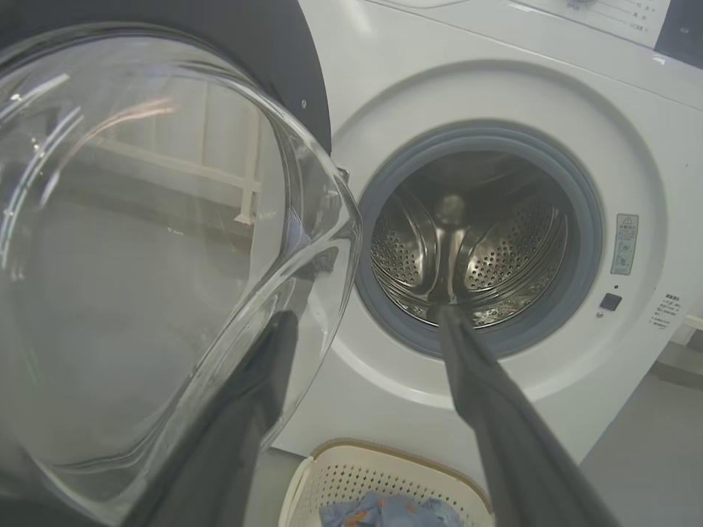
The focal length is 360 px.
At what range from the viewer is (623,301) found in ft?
1.455

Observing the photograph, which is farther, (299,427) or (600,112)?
(299,427)

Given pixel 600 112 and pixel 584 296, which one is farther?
pixel 584 296

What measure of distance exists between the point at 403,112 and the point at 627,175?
0.263 meters

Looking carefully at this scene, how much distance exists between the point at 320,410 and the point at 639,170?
0.544 m

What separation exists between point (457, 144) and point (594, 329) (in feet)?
1.022

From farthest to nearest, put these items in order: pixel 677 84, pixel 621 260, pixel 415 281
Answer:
pixel 415 281
pixel 621 260
pixel 677 84

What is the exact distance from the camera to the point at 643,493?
0.735 m

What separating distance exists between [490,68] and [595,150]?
5.90 inches

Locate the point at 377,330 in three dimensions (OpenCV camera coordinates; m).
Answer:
(0.039, 0.098, 0.530)

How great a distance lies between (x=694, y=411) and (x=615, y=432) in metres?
0.439

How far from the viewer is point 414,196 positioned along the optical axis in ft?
1.550

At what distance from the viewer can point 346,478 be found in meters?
0.574

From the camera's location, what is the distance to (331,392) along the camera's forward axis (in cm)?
57.0

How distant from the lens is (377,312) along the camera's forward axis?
20.36 inches

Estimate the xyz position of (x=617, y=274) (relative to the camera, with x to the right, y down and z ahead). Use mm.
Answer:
(335, 15, 433)

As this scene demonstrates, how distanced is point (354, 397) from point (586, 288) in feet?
1.193

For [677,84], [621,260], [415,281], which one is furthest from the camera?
[415,281]

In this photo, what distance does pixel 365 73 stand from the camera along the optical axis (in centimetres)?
39.1

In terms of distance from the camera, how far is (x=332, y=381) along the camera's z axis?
561 mm

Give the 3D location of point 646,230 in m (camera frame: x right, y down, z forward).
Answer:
(0.350, -0.039, 0.402)

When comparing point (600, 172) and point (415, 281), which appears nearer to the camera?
point (600, 172)

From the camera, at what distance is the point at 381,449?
22.15 inches
